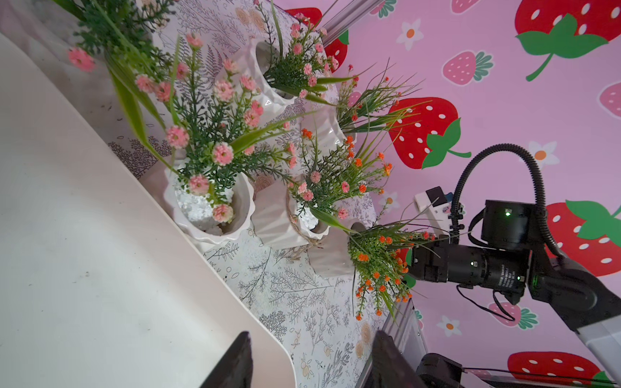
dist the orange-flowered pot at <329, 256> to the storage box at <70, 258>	11 in
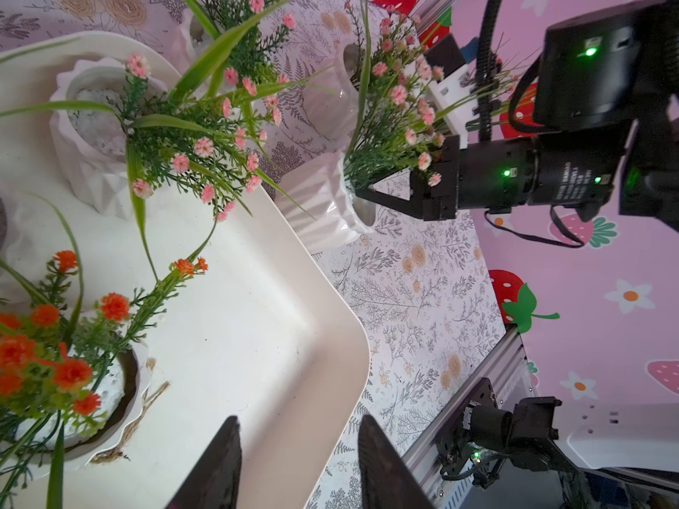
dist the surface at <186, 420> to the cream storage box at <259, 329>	4 in
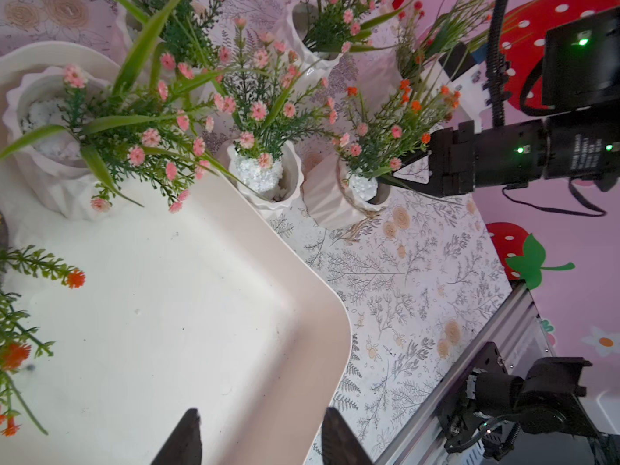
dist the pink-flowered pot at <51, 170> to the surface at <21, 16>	8 in
